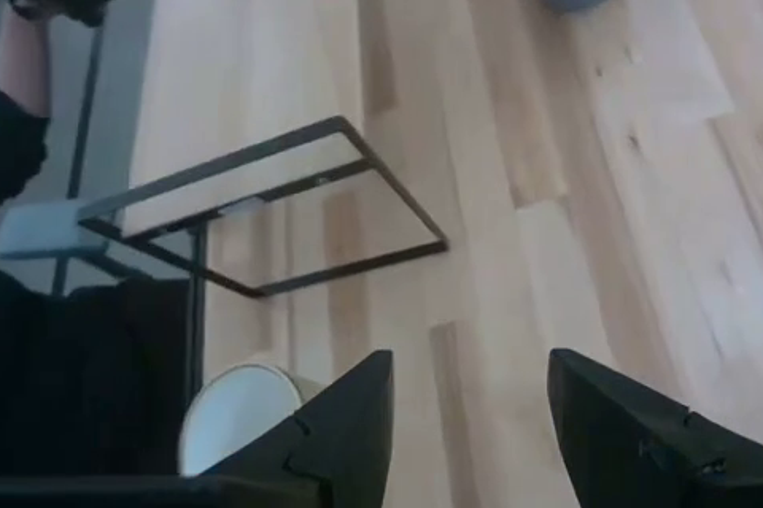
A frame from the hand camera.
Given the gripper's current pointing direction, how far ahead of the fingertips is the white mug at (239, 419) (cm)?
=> around 19.4 cm
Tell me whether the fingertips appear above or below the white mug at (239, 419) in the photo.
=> above
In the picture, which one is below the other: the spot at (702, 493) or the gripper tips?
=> the spot at (702, 493)
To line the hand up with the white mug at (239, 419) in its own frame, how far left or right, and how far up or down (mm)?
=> left: 135 mm; down: 155 mm
